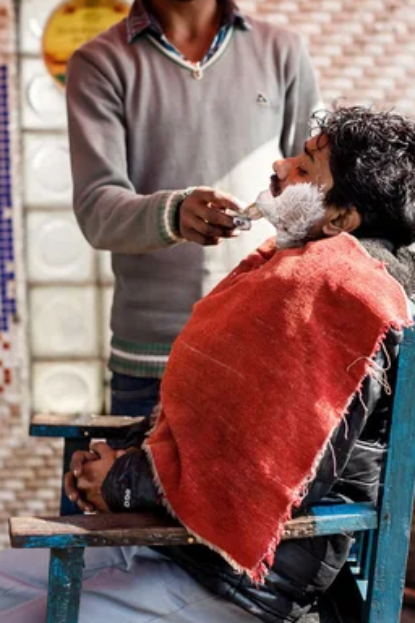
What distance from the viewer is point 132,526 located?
5.94 feet

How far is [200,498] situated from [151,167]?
111cm

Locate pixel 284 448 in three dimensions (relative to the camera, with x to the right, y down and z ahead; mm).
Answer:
(127, 224, 1791)

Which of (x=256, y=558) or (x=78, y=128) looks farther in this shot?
(x=78, y=128)

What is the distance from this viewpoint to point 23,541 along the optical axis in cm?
174

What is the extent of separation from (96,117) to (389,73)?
5.16 feet

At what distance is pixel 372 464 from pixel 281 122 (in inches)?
45.1

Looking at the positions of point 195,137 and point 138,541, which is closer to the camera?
point 138,541

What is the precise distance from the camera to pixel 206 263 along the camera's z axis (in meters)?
2.69

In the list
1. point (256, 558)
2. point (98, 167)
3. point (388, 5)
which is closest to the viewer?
point (256, 558)

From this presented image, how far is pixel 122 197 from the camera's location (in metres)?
2.46

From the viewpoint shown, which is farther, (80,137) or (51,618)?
(80,137)

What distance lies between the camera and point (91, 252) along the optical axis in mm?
3960

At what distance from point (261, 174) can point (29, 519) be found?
1221 mm

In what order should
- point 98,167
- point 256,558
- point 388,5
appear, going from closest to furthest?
1. point 256,558
2. point 98,167
3. point 388,5

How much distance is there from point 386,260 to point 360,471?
1.24 ft

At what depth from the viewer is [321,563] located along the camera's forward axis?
1945 millimetres

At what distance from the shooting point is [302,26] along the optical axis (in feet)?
12.6

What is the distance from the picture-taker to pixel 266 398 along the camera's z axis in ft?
5.94

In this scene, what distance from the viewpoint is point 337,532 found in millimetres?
1889

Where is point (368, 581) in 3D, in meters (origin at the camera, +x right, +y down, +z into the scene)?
(0.28, 0.47, 1.92)

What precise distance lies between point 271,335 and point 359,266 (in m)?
0.19

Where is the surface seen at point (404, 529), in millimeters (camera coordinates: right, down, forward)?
(345, 381, 1909)
